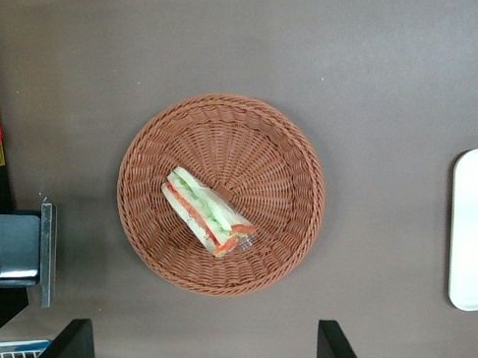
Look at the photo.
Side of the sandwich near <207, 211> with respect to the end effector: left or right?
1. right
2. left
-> 2
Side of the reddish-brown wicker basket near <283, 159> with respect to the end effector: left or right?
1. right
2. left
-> 1
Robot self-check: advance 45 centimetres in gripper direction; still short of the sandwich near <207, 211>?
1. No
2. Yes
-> 1
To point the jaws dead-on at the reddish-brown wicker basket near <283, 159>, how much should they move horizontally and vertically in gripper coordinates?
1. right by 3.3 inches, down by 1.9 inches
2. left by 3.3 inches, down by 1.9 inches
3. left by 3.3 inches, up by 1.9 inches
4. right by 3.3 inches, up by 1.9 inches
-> 4
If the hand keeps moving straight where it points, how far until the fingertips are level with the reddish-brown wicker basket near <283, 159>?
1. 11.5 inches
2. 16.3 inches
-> 2
